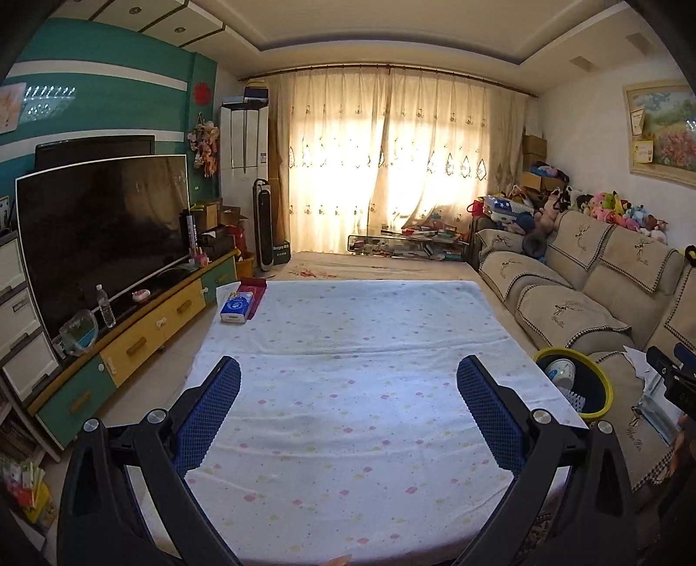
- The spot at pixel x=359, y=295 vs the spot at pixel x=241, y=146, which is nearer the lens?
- The spot at pixel x=359, y=295, by the look of it.
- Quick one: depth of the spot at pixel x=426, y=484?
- It's about 22 cm away.
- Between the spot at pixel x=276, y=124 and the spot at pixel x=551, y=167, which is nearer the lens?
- It's the spot at pixel x=551, y=167.
